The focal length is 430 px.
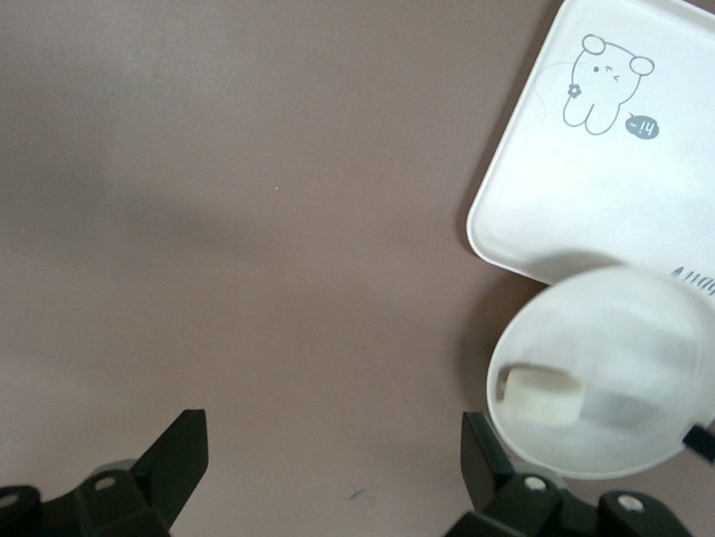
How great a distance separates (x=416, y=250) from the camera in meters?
0.370

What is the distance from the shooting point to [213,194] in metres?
0.356

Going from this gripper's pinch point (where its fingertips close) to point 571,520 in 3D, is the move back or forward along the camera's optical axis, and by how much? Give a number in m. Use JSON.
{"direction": "back", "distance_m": 0.066}

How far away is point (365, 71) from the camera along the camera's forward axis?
0.328 m

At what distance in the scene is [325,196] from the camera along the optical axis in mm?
357

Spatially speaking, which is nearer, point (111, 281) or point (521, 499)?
point (521, 499)

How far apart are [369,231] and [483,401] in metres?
0.200

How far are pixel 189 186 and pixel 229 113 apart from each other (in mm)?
68

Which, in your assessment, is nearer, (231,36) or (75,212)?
(231,36)

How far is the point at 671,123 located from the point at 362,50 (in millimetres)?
247

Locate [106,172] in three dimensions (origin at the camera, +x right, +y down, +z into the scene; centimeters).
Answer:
(-20.7, -8.2, 35.0)

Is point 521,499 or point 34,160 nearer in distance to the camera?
point 521,499

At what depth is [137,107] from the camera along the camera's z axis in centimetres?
33.6

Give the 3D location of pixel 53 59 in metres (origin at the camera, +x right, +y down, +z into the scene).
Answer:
(-0.233, -0.162, 0.325)

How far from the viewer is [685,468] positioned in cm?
43.8

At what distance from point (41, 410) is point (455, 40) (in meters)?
0.499

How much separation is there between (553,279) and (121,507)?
0.359 metres

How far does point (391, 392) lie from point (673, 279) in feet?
0.881

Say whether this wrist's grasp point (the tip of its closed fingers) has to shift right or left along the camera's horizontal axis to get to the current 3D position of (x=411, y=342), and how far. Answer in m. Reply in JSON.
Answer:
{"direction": "right", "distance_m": 0.057}

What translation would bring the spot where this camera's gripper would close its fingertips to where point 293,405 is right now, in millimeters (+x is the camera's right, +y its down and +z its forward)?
(-55, 65, 252)

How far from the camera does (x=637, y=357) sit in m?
0.392

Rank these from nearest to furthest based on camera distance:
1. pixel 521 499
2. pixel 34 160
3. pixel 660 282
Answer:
pixel 521 499 < pixel 34 160 < pixel 660 282

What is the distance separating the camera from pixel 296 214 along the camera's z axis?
36.1 centimetres

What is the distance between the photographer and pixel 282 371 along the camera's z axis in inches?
15.94

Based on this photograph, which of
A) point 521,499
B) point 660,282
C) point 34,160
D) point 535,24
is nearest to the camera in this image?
point 521,499

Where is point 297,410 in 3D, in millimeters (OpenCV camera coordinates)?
(-61, 132, 418)

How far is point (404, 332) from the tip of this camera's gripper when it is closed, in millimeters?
234
